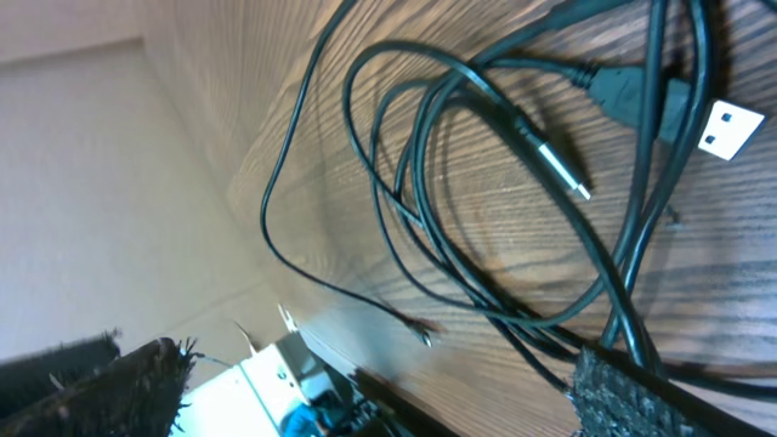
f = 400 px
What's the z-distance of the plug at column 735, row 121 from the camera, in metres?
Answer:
0.097 metres from the camera.
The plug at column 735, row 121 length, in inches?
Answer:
I make the plug at column 735, row 121 about 0.5 inches.
